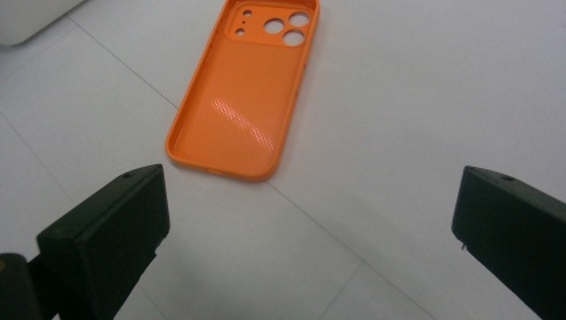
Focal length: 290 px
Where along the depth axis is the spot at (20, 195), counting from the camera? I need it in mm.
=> 196 mm, roughly.
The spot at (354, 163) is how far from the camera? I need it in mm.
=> That's 179 mm.
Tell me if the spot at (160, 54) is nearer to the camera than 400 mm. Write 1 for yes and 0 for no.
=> 1
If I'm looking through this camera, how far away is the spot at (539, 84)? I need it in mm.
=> That's 186 mm.
